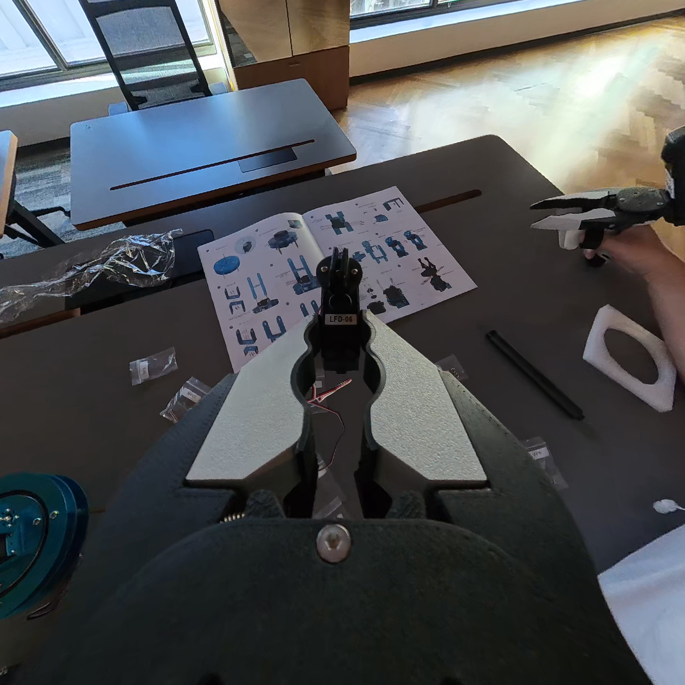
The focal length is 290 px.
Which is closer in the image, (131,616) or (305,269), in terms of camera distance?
(131,616)

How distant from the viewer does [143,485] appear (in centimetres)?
6.3

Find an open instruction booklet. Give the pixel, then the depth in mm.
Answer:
(321,238), 533 mm

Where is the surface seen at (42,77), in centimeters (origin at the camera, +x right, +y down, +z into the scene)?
(-232.7, -205.3, 223.0)

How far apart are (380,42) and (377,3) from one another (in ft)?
1.298

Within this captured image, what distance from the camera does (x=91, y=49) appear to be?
7.362 feet

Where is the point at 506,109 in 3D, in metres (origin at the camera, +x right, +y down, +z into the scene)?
(1.541, -2.191, 2.701)

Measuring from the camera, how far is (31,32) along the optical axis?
2079 millimetres

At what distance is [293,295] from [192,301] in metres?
0.170

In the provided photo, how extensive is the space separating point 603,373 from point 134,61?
2.510 metres

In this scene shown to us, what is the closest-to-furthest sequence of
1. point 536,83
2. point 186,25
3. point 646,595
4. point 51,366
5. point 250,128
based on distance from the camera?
point 646,595, point 51,366, point 250,128, point 186,25, point 536,83

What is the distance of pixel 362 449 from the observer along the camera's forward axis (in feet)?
1.203

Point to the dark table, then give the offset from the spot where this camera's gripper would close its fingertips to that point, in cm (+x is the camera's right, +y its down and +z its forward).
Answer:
[92,389], offset (-35.3, 8.1, 25.5)

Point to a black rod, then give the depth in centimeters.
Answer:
[533, 374], 40.2 centimeters

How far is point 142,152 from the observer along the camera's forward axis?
4.315 ft

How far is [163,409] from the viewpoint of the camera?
1.297ft

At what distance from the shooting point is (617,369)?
0.410 m

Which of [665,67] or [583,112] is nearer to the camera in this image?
[583,112]

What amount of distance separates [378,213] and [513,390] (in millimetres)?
397

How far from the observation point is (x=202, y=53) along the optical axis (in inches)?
96.64
